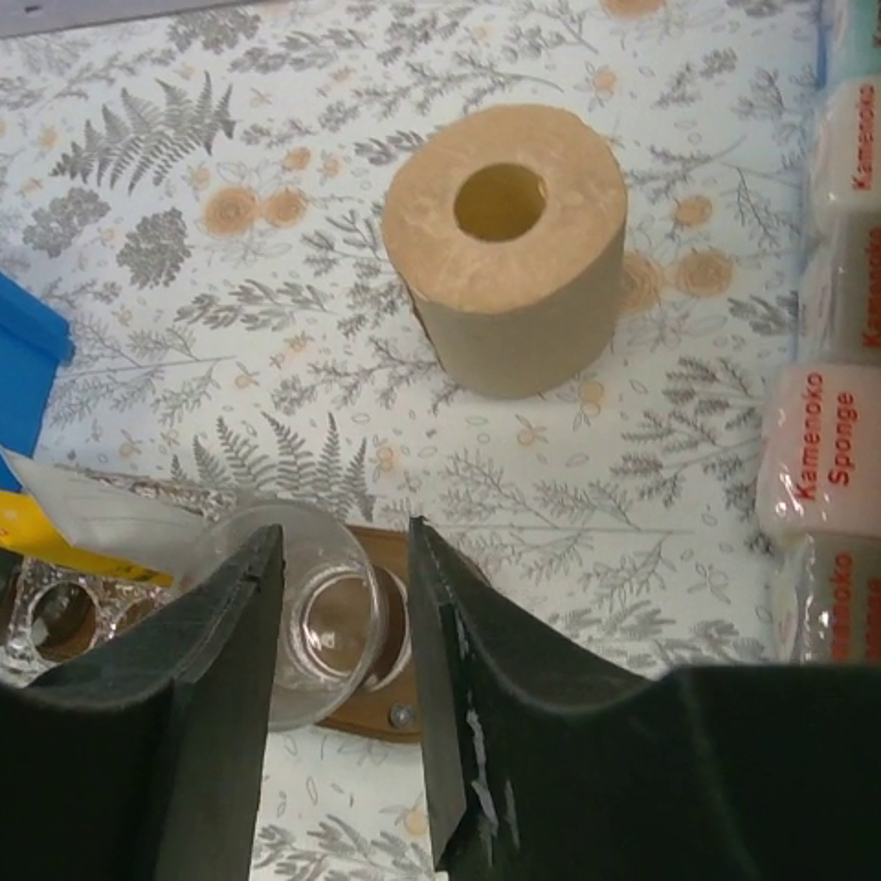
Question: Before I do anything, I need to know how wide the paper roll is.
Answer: 9.7 cm.

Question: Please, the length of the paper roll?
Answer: 13.7 cm.

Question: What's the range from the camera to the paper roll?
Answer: 33.4 cm.

